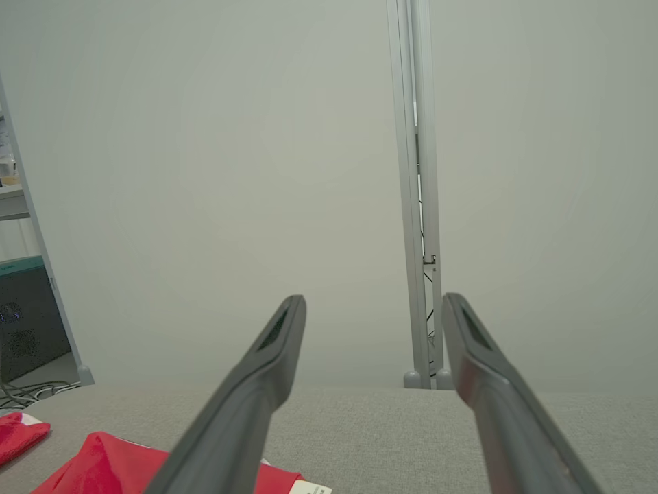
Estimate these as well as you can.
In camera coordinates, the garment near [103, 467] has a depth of 33 cm.
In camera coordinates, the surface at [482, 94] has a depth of 56 cm.
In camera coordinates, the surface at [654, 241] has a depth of 51 cm.
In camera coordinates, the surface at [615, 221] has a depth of 53 cm.
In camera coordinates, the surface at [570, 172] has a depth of 54 cm.
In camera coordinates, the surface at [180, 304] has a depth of 85 cm.
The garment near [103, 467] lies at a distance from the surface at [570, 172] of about 74 cm.
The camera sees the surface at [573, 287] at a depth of 57 cm.
